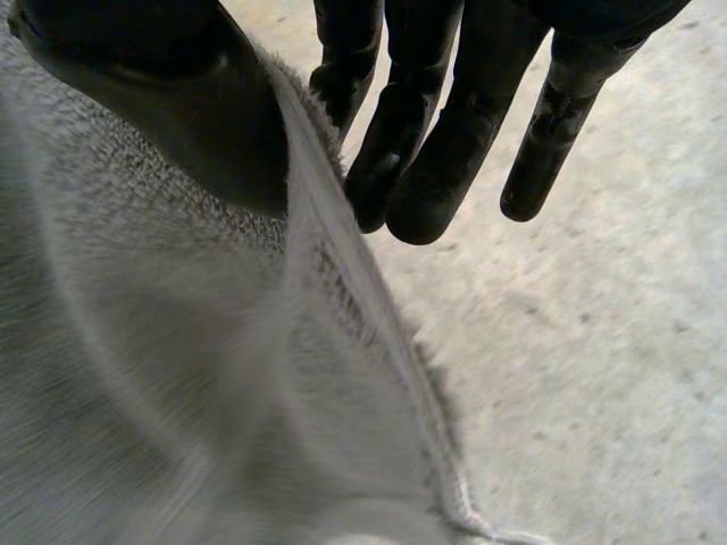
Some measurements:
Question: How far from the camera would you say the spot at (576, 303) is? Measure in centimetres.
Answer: It's 55.1 cm away.

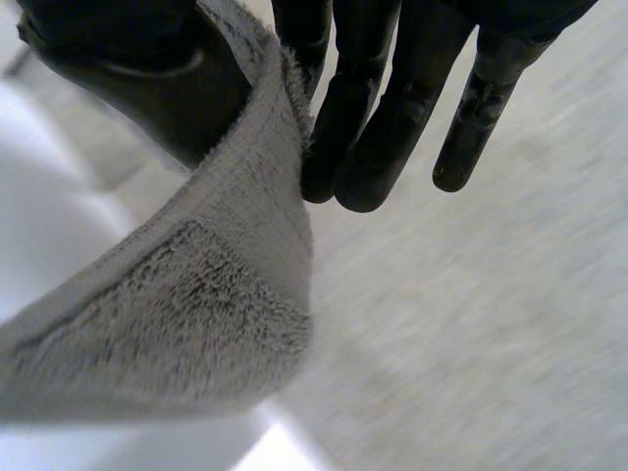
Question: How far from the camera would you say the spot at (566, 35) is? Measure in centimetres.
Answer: It's 55.4 cm away.

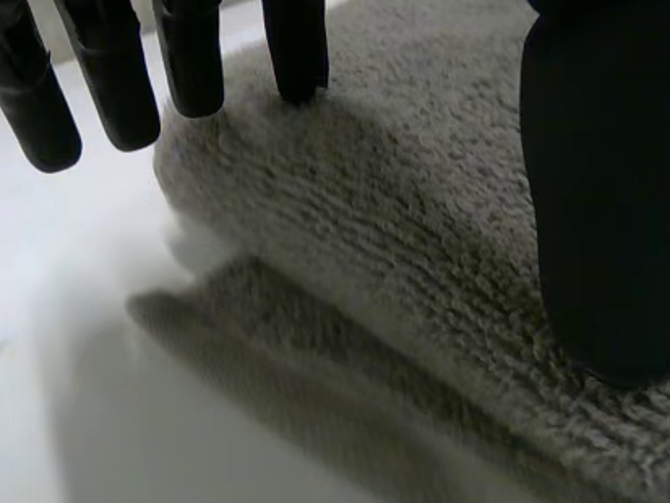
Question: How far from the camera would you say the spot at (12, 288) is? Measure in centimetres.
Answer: It's 22.5 cm away.

